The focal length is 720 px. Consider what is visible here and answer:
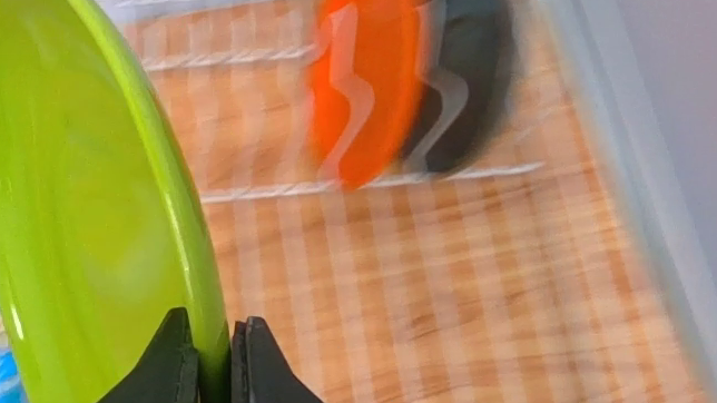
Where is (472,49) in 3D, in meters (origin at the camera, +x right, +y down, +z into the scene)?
(0.066, -0.091, 0.460)

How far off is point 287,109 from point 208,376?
44.0cm

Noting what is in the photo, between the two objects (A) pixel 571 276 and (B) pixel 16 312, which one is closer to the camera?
(B) pixel 16 312

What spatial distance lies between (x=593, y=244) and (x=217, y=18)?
1.056 feet

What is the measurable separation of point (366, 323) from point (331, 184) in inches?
4.05

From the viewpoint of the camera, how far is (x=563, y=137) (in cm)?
56.4

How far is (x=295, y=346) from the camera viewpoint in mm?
463

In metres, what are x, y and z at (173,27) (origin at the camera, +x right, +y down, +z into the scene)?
(-0.145, -0.136, 0.551)

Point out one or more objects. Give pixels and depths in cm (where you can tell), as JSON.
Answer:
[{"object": "lime green plate", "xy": [87, 209]}, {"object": "dark grey-teal plate", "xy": [469, 58], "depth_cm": 46.1}, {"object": "white wire dish rack", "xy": [388, 268]}, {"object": "orange plate", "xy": [367, 58], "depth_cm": 44.1}]

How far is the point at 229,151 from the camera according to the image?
1.685 feet

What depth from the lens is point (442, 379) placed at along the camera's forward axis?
1.548ft

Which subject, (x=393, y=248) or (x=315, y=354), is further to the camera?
(x=393, y=248)

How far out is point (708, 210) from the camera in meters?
0.528

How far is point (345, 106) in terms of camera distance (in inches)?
18.11

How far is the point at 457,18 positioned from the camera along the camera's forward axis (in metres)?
0.479

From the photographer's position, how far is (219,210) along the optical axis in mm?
494

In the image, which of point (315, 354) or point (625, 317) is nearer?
point (315, 354)

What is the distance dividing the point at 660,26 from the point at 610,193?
0.119 meters
